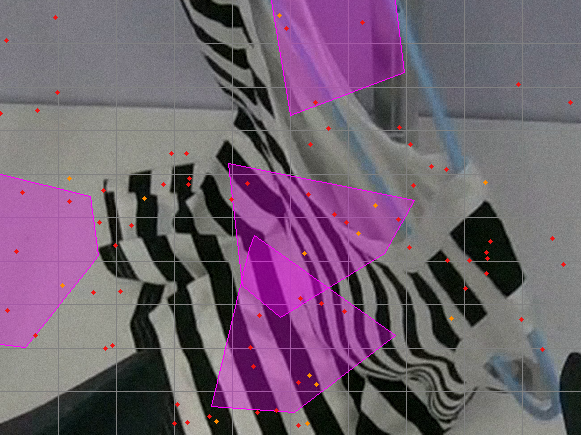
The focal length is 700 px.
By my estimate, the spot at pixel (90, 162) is 27.1 inches from the camera.
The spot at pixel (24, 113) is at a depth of 28.6 inches.
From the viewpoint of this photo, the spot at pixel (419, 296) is 11.6 inches away.
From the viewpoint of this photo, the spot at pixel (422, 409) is 20.0 inches away.
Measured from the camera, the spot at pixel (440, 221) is 9.1 inches away.
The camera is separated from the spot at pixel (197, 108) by 28.0 inches.
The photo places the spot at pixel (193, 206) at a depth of 24.2 inches.
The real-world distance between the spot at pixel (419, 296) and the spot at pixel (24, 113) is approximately 21.6 inches.
